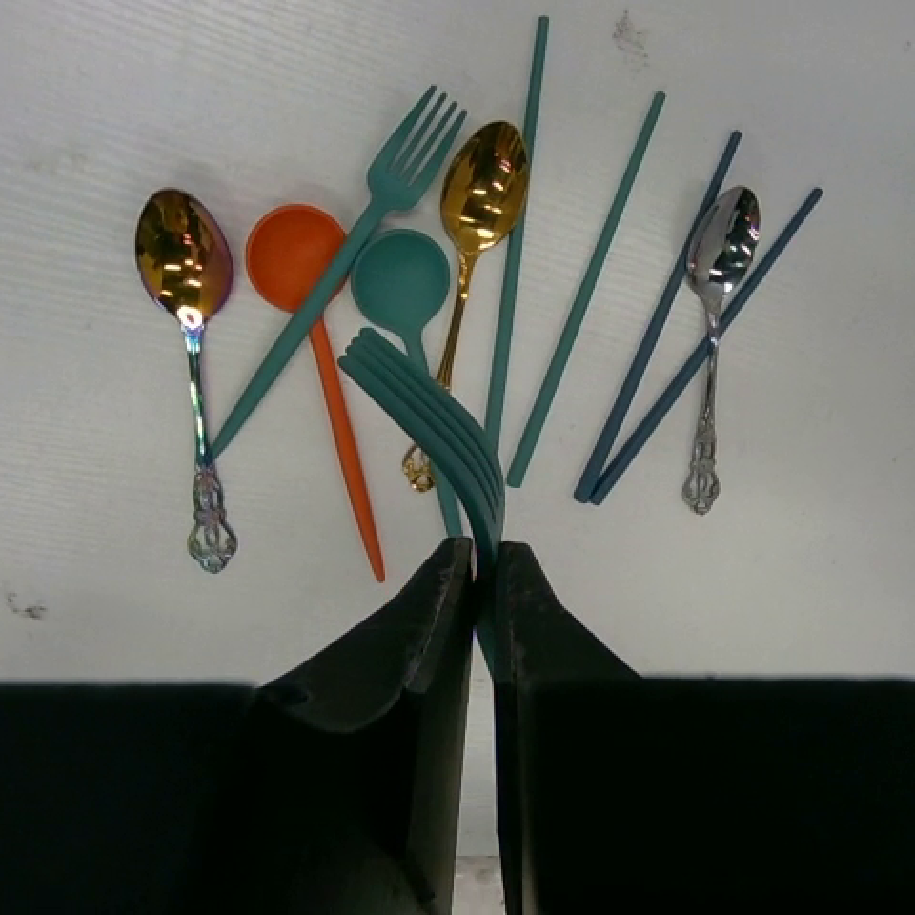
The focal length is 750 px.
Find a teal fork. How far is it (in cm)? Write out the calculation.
Location: (405, 166)
Edge pixels: (214, 454), (448, 103)
Apparent size = √((448 - 214)² + (454 - 103)²) = 422 px
Physical size ≈ 17.5 cm
Depth = focal length · physical size / apparent size = 750 · 17.5 / 422 = 31.1 cm
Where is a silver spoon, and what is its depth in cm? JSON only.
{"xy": [727, 233], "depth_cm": 32.8}
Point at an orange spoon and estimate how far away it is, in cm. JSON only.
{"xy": [296, 239], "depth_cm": 28.6}
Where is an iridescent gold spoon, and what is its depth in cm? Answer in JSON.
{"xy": [185, 265], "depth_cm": 27.4}
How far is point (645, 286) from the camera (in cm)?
34.8
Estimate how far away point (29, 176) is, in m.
0.267
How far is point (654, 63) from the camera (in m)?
0.315
